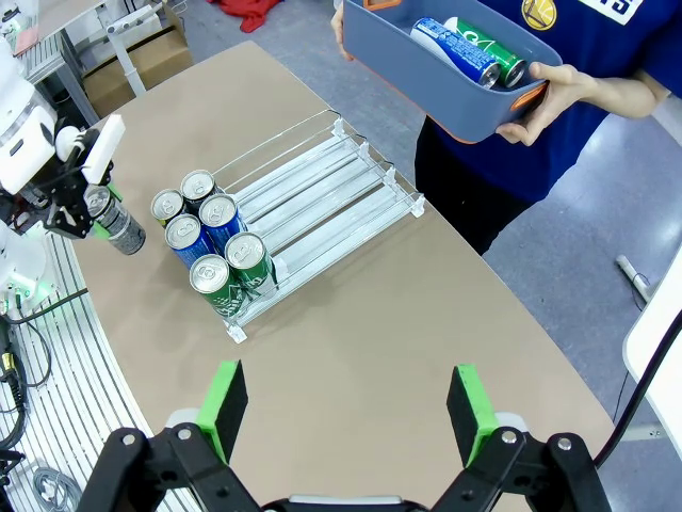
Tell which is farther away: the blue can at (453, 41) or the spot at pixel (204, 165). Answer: The farther one is the spot at pixel (204, 165).
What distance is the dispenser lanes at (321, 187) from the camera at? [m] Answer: Around 0.664 metres.
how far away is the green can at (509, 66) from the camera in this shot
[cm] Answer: About 37.5 centimetres from the camera.
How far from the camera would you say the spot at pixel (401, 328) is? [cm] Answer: The spot at pixel (401, 328) sits about 56.9 centimetres away.
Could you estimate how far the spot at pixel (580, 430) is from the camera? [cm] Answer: Its depth is about 49.3 centimetres.
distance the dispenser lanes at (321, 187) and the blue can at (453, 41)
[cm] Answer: About 35.2 centimetres.
